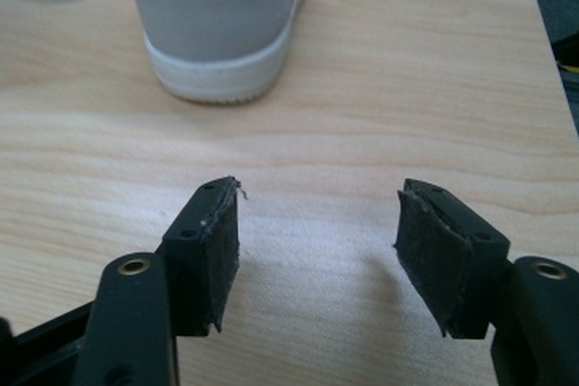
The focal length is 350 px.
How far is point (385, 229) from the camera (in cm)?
12.3
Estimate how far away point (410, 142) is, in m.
0.143
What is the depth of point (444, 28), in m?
0.185
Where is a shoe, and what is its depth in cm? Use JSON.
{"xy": [216, 41], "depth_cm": 12.5}
